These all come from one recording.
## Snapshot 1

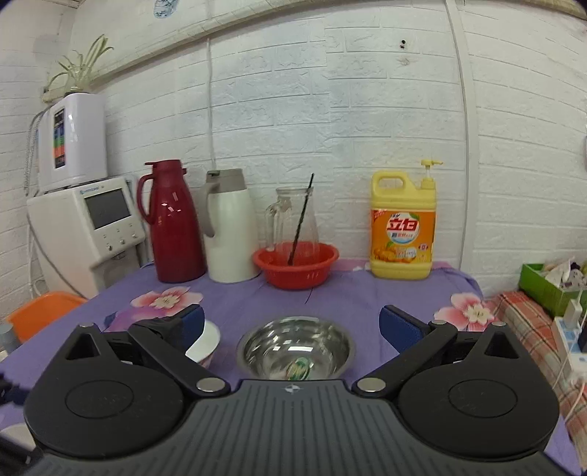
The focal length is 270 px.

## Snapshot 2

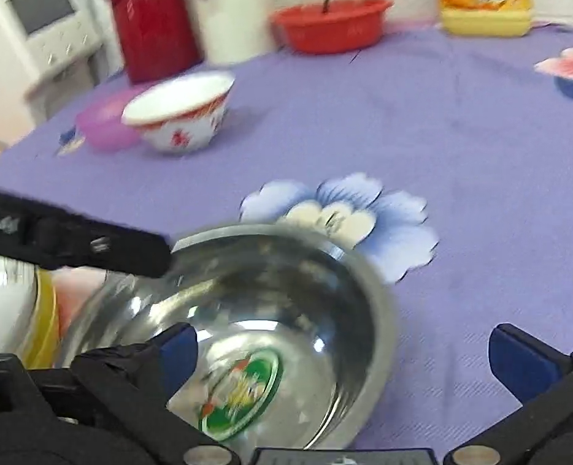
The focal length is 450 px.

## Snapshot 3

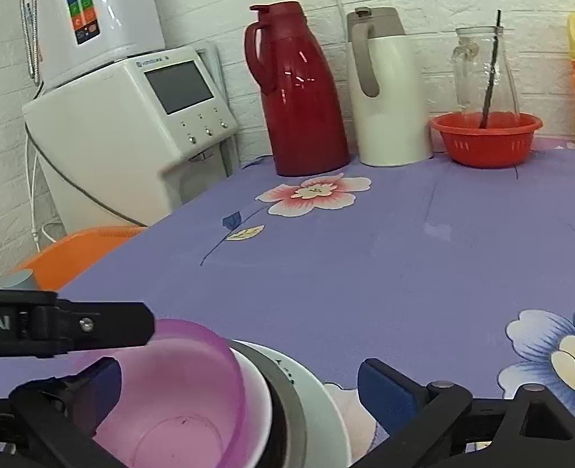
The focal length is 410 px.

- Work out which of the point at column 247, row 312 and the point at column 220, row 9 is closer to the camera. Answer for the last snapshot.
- the point at column 247, row 312
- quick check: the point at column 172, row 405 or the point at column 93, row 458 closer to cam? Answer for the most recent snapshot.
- the point at column 93, row 458
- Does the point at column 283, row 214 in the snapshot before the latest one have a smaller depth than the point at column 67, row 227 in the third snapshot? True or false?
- true
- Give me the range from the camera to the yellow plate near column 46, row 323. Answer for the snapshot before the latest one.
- 23.3 cm
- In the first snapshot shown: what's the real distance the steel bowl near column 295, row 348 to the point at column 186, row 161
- 60.9 cm
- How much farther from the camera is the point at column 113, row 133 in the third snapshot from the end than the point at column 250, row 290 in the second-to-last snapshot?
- 55.6 cm
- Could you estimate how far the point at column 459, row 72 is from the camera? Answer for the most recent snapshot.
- 55.0 cm
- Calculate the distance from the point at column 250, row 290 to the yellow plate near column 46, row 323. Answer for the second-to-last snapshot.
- 13.5 cm
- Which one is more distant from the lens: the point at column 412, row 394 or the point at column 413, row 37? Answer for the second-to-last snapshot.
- the point at column 413, row 37
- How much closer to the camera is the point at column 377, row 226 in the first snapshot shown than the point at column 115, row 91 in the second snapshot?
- 15.8 cm
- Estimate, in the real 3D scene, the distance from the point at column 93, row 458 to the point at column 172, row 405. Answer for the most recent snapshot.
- 13.3 cm
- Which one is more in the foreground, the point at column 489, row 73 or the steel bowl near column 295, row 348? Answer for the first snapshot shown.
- the steel bowl near column 295, row 348
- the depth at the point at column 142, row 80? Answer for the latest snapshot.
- 69.4 cm
